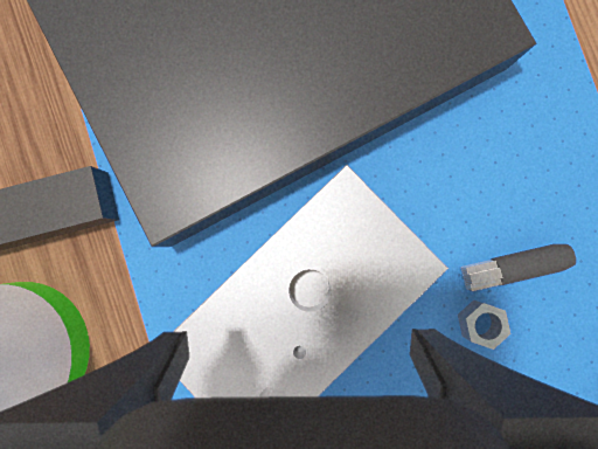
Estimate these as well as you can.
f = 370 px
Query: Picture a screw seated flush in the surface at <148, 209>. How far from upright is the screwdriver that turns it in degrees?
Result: 0
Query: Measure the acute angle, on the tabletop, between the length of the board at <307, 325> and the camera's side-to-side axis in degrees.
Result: 44
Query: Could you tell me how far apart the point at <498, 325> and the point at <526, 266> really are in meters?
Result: 0.032
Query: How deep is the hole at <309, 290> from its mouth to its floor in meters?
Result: 0.014
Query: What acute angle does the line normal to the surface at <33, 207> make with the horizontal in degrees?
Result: 90
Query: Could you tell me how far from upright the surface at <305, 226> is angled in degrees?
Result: 90
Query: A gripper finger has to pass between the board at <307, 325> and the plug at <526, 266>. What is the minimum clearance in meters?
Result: 0.012
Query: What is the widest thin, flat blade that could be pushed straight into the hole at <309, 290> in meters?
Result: 0.019
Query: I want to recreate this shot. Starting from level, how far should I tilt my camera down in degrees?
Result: 87
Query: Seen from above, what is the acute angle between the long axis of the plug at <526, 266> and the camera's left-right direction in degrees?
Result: 13
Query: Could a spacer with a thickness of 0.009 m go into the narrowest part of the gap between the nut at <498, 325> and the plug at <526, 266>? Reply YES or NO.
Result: NO
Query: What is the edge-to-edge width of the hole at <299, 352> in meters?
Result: 0.006
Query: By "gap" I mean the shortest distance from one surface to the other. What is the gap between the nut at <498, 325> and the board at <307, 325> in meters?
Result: 0.025
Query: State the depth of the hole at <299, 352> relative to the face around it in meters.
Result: 0.011
